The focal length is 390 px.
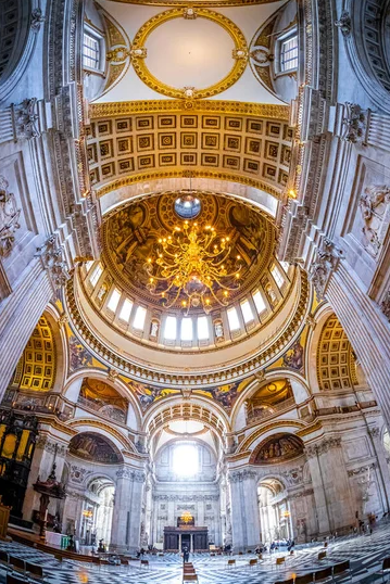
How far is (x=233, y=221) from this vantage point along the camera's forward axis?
30.2m

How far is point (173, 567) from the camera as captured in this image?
16.5m

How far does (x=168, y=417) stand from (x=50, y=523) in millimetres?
11344

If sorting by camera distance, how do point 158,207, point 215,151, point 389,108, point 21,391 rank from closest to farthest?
point 389,108 → point 215,151 → point 21,391 → point 158,207

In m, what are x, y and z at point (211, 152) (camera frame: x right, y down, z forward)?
(0.74, -6.34, 17.74)

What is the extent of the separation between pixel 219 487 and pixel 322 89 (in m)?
32.7

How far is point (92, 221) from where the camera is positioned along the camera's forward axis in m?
15.1

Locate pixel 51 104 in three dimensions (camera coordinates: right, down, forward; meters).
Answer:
(-4.23, -5.52, 11.50)

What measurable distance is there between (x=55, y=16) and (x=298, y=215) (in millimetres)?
9933

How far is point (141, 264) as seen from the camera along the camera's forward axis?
102ft

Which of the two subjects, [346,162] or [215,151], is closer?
[346,162]

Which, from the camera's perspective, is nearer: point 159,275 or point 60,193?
point 60,193

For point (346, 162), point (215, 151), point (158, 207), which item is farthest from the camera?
point (158, 207)

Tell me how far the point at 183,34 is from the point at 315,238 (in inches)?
353

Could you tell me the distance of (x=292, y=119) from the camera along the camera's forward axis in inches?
529

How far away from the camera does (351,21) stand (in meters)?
11.0

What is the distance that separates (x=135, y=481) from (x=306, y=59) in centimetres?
2351

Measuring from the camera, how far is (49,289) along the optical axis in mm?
13034

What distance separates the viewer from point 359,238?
1174 centimetres

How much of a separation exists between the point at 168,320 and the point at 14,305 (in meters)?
21.4

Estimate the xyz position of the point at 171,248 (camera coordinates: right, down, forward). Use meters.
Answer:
(-1.93, -3.53, 31.15)

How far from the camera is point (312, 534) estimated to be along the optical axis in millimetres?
20269
